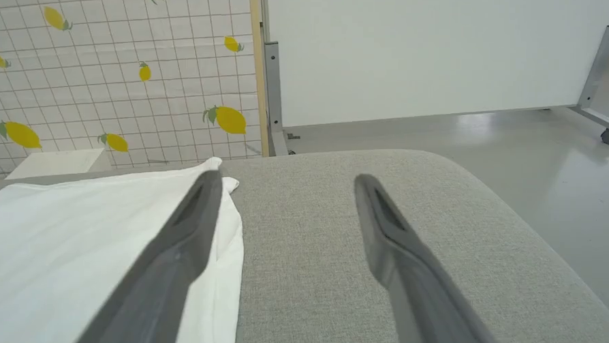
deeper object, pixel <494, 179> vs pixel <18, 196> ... Pixel <494, 179>.
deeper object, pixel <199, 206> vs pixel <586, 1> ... Pixel <586, 1>.
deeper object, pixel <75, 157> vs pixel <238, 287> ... Pixel <75, 157>.
